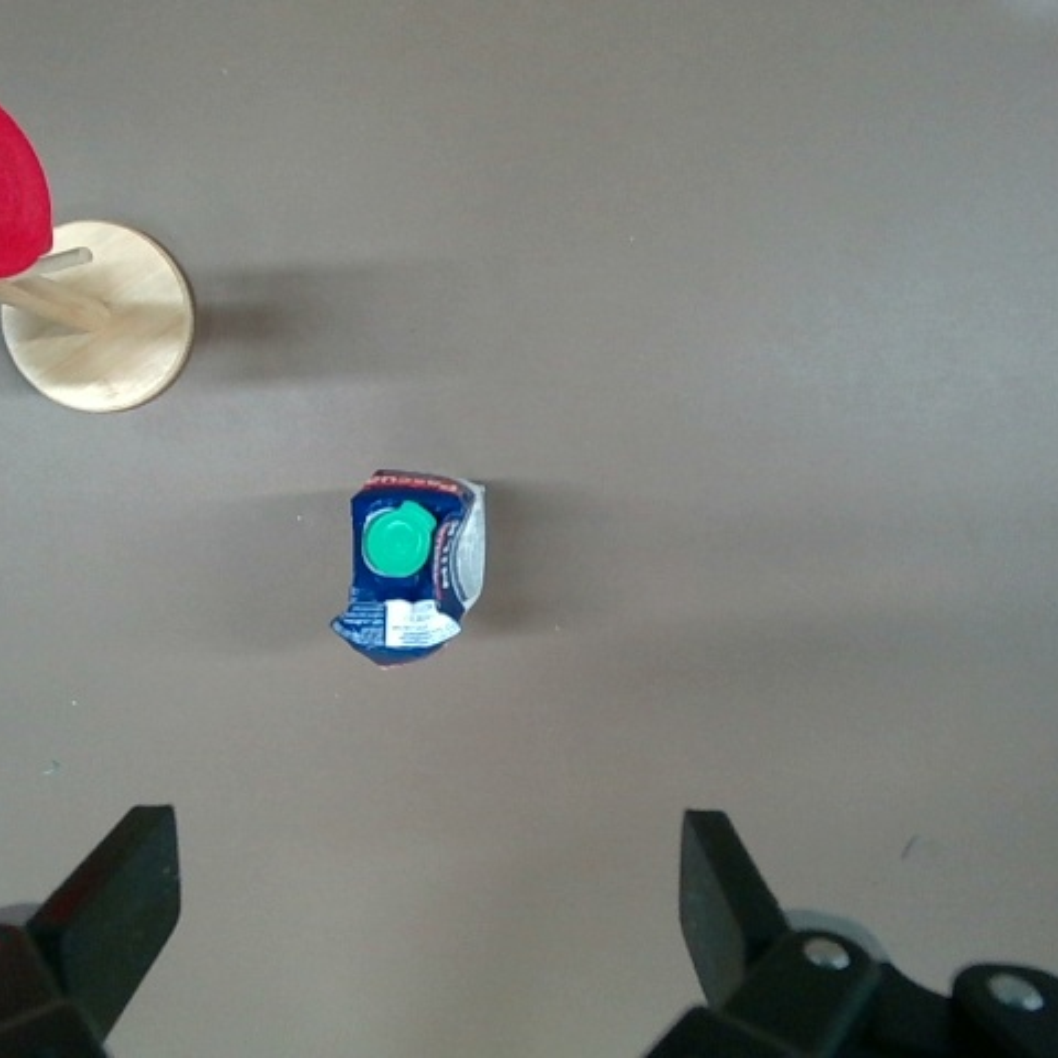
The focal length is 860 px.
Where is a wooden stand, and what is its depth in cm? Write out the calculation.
Location: (115, 364)
Edges: (50, 398), (155, 246)
Apparent size = sqrt((155 - 50)^2 + (398 - 246)^2) = 185 px
True size ≈ 12.4 cm
Distance from the camera = focal length * true size / apparent size = 860 * 12.4 / 185 = 57.6 cm
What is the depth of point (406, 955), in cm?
62.7
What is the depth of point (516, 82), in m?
0.56
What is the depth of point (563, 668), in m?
0.61
